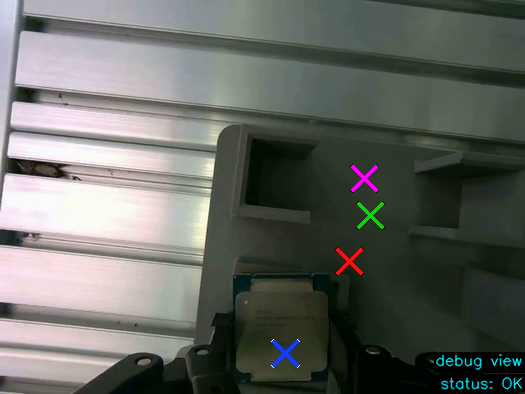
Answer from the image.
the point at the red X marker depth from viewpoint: 172 mm
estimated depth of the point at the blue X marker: 144 mm
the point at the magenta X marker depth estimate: 173 mm
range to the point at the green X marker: 172 mm
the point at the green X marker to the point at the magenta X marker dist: 20 mm
